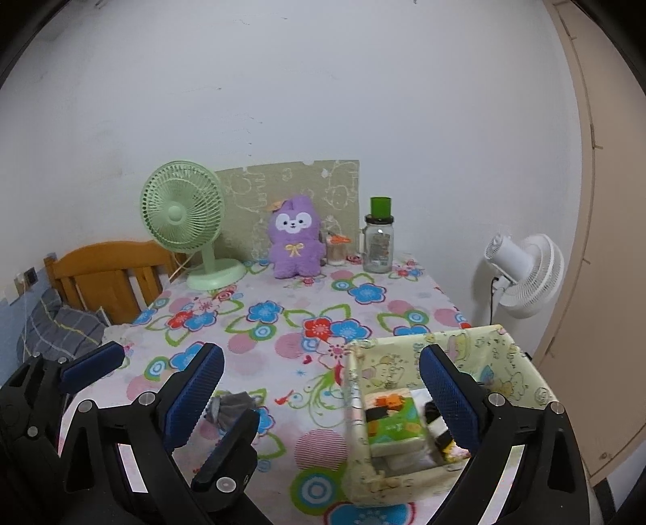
Quick check: width of the purple plush toy, in meters? Return JSON.

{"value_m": 0.128}

what's the real distance the purple plush toy near 297,250 to the green fan near 182,203
Give it in meters. Return JSON.

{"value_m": 0.294}

